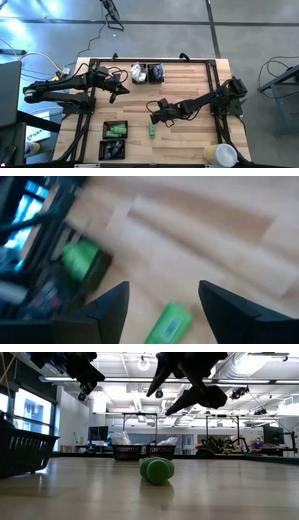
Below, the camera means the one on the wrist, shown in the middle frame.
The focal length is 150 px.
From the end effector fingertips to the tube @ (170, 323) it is 10.8 centimeters.
